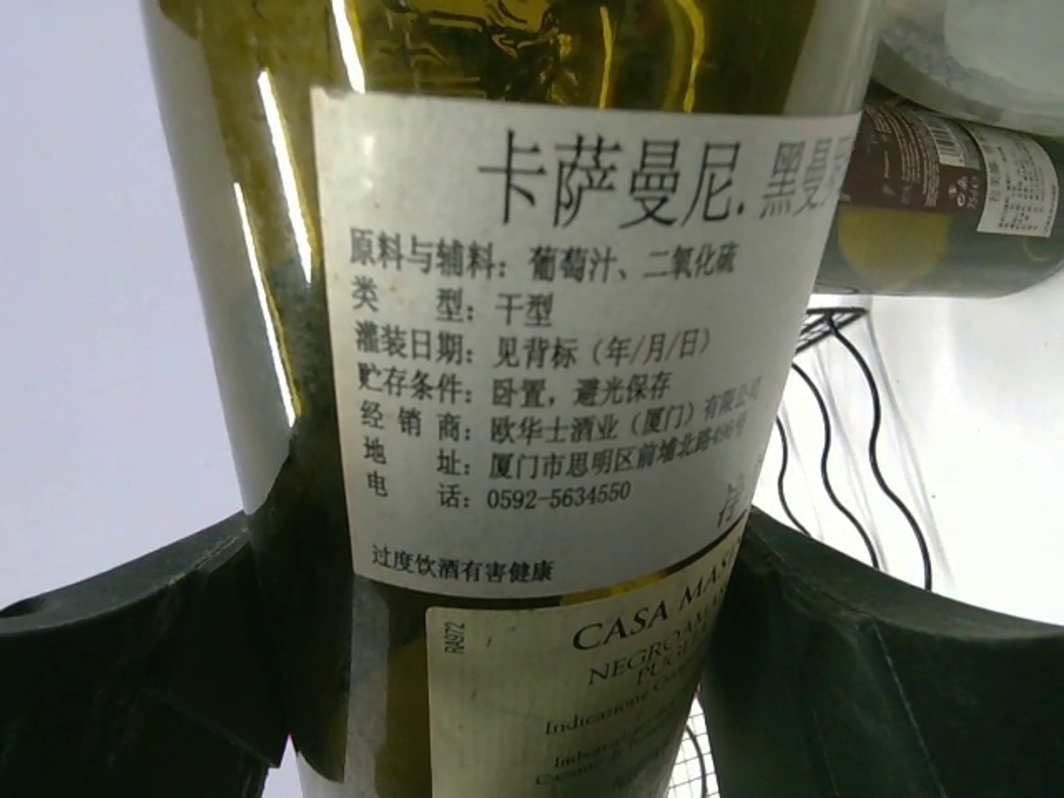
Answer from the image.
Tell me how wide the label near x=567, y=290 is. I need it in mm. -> 50
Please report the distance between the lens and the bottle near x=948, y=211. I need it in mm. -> 236
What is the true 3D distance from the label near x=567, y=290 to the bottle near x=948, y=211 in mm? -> 240
